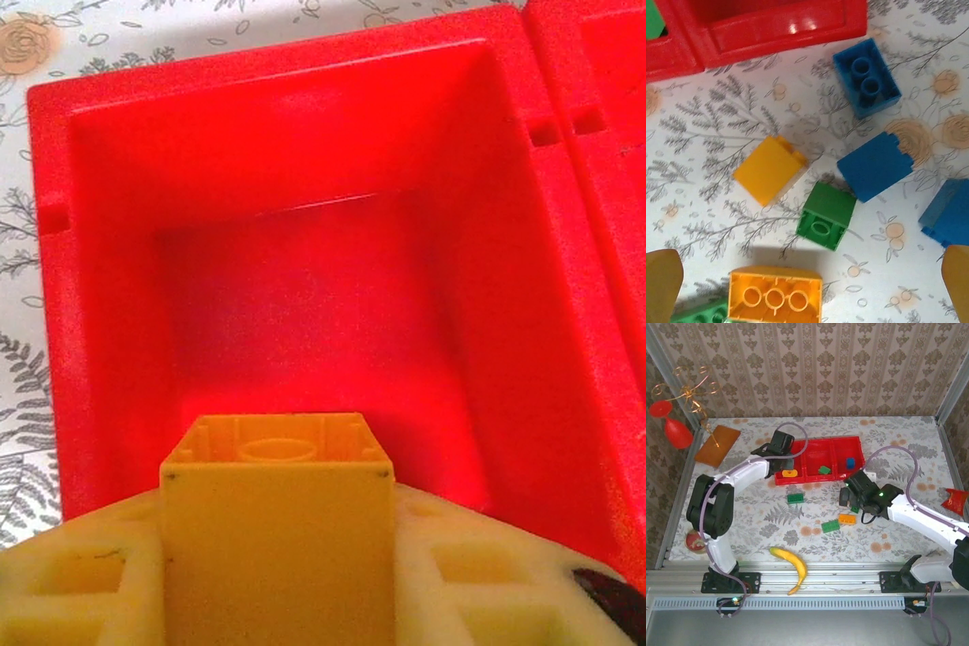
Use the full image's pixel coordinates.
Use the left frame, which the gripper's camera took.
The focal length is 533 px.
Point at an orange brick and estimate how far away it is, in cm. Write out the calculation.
Pixel: (280, 497)
Edges: (162, 529), (394, 529)
Size in pixels = 394 - 162 = 232 px
Physical size ~ 3.1 cm
Distance = focal length * physical size / size in pixels = 533 * 3.1 / 232 = 7.1 cm
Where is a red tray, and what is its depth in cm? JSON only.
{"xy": [51, 265], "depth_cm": 11.5}
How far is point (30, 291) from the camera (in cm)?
19.8
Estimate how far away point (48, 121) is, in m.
0.122
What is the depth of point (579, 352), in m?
0.110
